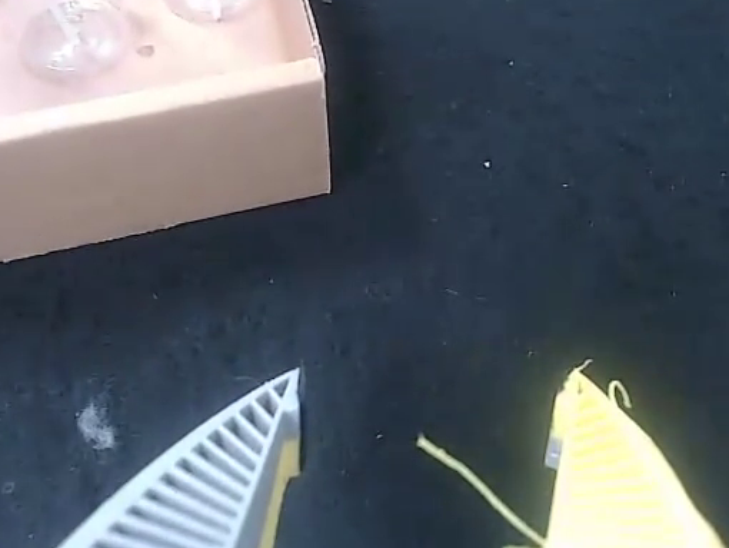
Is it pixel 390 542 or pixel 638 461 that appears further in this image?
pixel 390 542

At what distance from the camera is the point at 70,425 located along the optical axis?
0.185 meters

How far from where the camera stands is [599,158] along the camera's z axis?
22.6cm

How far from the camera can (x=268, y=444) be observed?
0.105 m

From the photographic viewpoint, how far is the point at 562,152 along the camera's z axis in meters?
0.227

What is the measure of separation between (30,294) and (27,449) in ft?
0.162

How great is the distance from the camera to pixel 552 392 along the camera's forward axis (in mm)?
188

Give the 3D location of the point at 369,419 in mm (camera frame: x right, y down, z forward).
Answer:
(1, 42, 185)

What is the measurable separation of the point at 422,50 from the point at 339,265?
97 millimetres

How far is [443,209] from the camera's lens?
0.712ft

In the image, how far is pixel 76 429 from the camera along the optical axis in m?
0.184

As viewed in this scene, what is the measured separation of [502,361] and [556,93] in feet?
0.352

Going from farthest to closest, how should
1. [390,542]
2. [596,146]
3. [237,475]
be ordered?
[596,146], [390,542], [237,475]

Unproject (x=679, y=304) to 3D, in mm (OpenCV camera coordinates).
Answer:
(97, 9, 200)

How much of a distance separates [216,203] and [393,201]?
58mm

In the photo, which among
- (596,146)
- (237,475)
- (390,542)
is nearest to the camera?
(237,475)

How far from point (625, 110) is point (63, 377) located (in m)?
0.207

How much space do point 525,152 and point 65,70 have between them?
0.171 metres

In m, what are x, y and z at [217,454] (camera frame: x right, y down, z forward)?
(-0.023, 0.028, 0.102)

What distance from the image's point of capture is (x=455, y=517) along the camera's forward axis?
0.173 meters

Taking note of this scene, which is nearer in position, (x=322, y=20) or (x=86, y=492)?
(x=86, y=492)

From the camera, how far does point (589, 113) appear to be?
234mm
